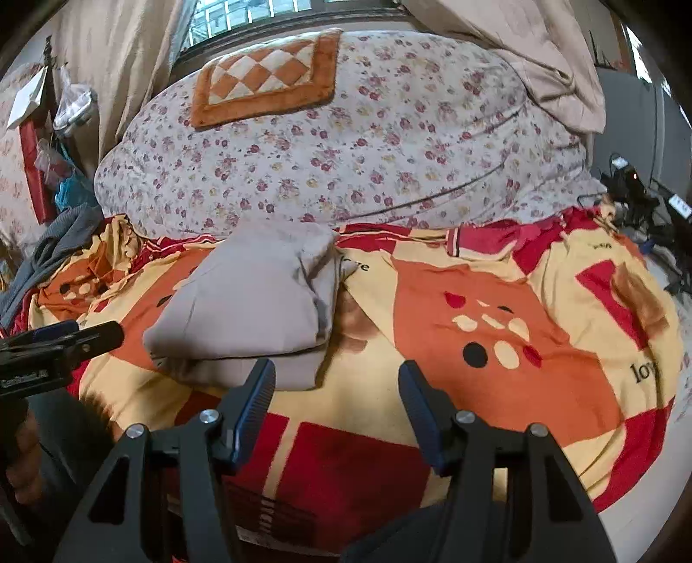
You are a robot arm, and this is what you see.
What depth does the camera see point <296, 404> at? Measure in centimetres. Roughly is fine. -> 23
What depth does the camera see point <509, 327> at? Measure in centimetres. Roughly is fine. -> 27
What depth does the camera see point <484, 198> at? Measure in centimetres. Roughly is fine. -> 49
What depth does the camera see point <145, 249> at? Measure in centimetres. Roughly is fine. -> 61
